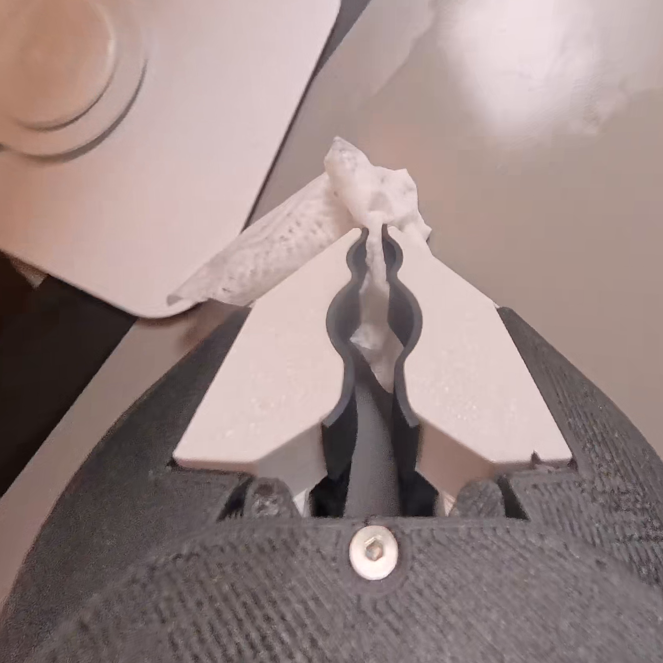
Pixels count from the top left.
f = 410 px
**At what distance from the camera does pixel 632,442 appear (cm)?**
~7 centimeters

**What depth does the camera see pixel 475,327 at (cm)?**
~9 centimeters

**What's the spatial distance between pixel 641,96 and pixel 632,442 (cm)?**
~13 centimeters

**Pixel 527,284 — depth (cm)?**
~14 centimeters

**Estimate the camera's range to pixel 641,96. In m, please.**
~0.12 meters

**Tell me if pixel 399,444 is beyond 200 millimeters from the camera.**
No

